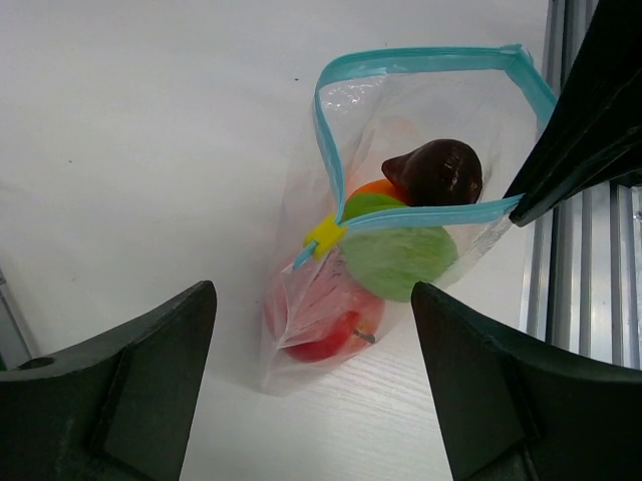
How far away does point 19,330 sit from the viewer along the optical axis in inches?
10.84

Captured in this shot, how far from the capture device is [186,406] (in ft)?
0.385

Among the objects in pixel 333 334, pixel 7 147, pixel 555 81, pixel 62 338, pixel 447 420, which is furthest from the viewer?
pixel 555 81

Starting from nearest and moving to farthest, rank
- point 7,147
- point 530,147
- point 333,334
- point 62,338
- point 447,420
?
point 447,420 < point 333,334 < point 62,338 < point 7,147 < point 530,147

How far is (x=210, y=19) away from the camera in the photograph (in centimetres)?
42.3

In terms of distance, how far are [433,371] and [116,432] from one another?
0.094 meters

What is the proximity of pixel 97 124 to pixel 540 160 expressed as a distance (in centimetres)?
36.0

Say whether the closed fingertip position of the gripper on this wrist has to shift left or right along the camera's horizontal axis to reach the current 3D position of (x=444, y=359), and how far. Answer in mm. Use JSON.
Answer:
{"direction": "right", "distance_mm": 39}

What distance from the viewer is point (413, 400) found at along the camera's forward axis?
11.55 inches

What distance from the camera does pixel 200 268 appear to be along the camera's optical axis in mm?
312

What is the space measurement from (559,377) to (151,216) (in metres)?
0.319

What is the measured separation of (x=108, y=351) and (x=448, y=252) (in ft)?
0.527

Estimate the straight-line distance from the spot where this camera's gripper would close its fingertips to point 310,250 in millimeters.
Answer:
18

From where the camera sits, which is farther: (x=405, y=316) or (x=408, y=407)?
(x=405, y=316)

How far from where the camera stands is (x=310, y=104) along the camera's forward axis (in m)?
0.394

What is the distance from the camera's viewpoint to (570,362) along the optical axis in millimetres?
77

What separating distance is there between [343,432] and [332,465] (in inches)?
0.88

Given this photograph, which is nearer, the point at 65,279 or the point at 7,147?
the point at 65,279

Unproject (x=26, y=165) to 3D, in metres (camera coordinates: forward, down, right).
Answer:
(0.326, -0.066, -0.250)

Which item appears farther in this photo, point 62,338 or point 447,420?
point 62,338

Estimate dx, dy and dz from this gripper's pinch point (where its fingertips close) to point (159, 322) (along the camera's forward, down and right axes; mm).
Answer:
(-47, 1, -41)

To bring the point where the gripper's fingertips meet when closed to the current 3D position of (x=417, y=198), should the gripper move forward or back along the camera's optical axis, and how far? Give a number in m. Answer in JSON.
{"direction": "forward", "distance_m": 0.095}

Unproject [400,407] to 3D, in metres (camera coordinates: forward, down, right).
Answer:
(0.290, 0.122, 0.058)

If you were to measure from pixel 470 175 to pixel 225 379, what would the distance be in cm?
21.7

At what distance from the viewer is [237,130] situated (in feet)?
1.210

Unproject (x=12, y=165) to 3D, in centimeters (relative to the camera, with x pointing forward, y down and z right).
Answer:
(32.4, -6.6, -26.0)

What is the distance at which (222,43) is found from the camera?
16.19 inches
